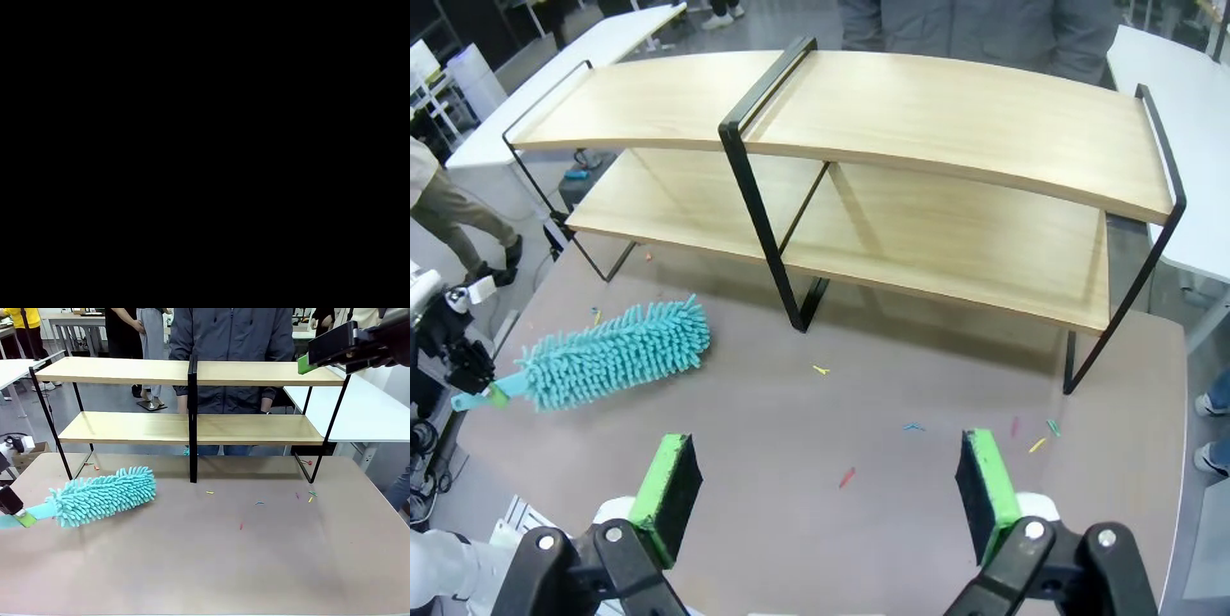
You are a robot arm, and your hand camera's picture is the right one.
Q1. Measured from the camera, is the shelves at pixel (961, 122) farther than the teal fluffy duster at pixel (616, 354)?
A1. Nope

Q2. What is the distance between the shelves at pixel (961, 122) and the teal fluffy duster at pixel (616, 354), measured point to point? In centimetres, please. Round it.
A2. Roughly 52 cm

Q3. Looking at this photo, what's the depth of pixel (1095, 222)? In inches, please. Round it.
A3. Roughly 20 in

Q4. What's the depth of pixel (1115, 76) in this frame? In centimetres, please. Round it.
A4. Roughly 94 cm

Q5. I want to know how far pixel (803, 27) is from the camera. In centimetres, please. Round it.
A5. Roughly 317 cm

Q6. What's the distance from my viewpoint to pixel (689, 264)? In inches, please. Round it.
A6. Roughly 32 in

